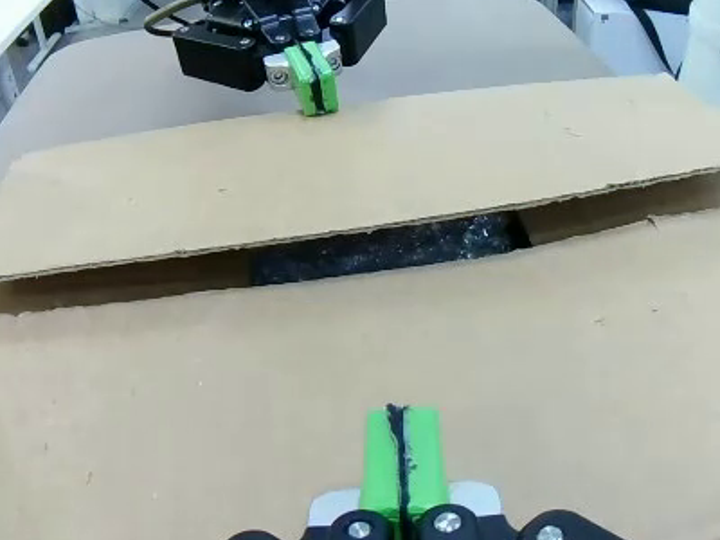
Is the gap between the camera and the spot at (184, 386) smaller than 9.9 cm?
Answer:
No
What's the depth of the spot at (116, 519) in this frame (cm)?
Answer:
15.5 cm
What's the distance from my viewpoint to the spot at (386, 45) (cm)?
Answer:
63.0 cm
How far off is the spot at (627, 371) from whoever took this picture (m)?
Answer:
0.182 m
